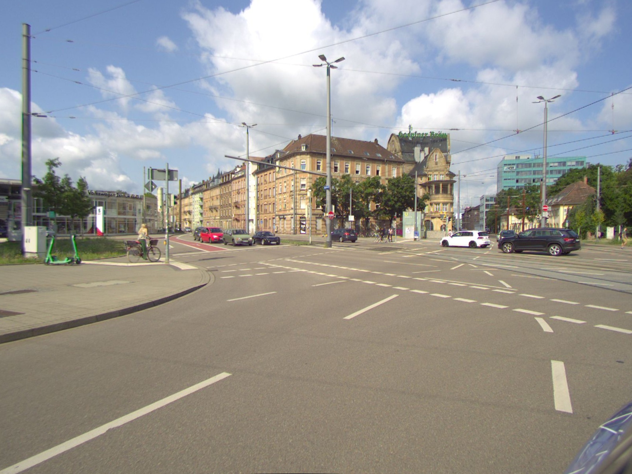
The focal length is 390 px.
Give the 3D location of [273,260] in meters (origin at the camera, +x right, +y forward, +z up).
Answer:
(-2.14, 19.26, -1.13)

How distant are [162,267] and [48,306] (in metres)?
8.90

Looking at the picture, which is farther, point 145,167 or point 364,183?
point 364,183

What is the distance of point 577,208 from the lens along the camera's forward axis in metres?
80.9

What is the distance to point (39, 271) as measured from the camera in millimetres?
13003

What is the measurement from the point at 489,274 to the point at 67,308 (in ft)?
40.0

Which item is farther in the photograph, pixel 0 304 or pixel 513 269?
pixel 513 269

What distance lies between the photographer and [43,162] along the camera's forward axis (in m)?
23.4

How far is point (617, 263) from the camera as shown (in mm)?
18681

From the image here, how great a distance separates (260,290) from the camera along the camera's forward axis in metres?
9.87

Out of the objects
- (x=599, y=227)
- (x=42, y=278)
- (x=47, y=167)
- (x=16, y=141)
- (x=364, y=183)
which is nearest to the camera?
(x=42, y=278)

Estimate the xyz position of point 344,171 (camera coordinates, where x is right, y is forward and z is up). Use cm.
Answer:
(558, 7816, 1250)

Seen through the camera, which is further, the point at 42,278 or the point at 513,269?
the point at 513,269

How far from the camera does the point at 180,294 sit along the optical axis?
947 cm

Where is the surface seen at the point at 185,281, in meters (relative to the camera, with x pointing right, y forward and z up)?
(-3.93, 11.60, -1.29)

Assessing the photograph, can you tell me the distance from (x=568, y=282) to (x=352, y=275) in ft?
20.5

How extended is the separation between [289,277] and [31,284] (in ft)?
24.1

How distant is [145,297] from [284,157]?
240 ft

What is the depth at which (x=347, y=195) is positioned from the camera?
219ft

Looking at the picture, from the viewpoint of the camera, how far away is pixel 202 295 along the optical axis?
9.19 metres

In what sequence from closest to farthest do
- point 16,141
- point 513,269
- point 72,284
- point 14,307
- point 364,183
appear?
point 14,307 → point 72,284 → point 513,269 → point 16,141 → point 364,183

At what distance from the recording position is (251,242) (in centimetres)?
3526

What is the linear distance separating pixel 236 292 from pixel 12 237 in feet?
45.4
